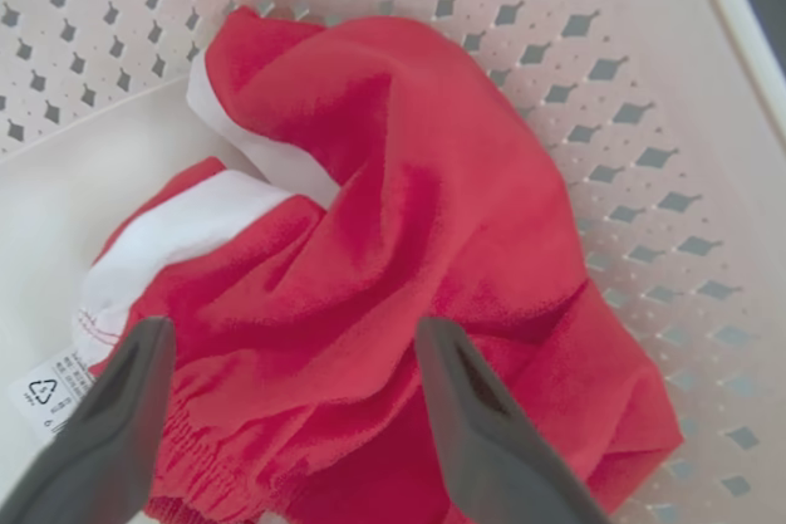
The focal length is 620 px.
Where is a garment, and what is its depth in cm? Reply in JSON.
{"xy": [401, 224], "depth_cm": 13.1}
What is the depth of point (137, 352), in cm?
9.5
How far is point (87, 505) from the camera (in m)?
0.072
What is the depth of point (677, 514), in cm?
15.8
